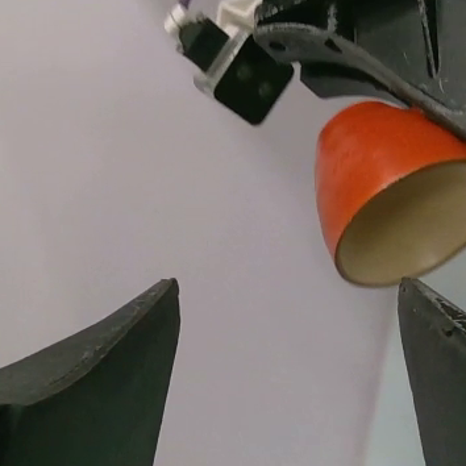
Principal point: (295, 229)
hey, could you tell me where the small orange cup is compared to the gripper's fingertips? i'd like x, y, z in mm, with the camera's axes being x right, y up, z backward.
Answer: (40, 31, -27)
